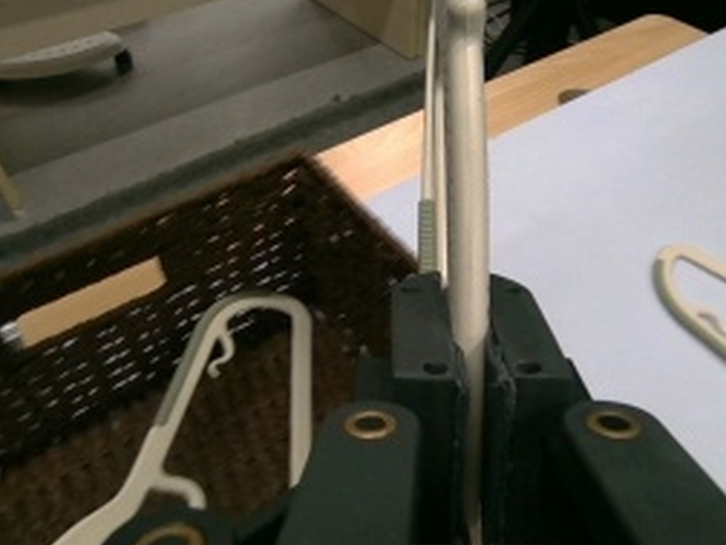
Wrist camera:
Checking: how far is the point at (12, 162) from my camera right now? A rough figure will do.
approximately 1.53 meters

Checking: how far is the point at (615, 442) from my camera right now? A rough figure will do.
approximately 0.07 meters

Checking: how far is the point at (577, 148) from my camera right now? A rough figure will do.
approximately 0.54 meters

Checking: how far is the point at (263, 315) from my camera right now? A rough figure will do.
approximately 0.39 meters

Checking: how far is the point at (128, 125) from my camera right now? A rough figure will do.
approximately 1.64 meters

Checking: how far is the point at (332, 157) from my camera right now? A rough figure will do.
approximately 0.56 meters

